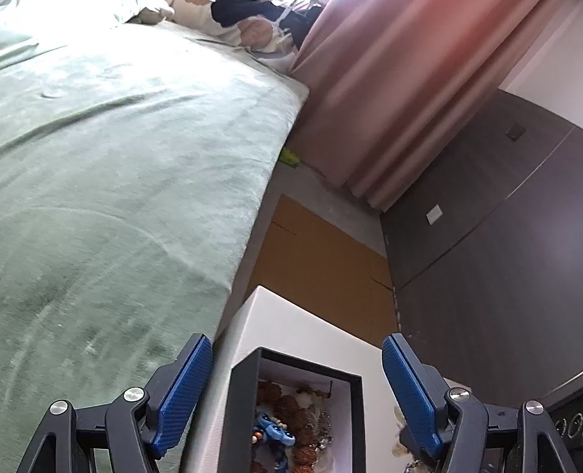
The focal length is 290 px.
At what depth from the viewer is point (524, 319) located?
59.6 cm

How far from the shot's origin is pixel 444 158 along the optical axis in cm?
136.9

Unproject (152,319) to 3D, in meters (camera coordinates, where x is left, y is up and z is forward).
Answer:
(0.118, -0.069, 0.214)

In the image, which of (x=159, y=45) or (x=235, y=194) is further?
(x=159, y=45)

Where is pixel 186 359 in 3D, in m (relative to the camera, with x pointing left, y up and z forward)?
(0.038, -0.043, 0.090)

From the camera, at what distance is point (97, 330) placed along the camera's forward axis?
7.04 inches

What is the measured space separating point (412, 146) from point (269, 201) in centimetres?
84.1

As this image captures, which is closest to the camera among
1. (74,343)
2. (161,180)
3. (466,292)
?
(74,343)

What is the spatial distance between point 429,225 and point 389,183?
382mm

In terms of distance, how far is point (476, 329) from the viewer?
0.75 meters

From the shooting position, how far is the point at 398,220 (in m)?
1.52

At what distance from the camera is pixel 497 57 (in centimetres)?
96.5

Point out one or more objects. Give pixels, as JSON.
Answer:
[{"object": "blue knotted bracelet", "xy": [277, 451]}]

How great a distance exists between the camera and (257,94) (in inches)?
30.90

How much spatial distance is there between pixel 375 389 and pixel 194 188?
0.34 m

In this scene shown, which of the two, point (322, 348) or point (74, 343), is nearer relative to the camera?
point (74, 343)

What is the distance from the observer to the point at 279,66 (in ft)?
3.98

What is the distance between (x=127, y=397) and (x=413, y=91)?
149.7 centimetres
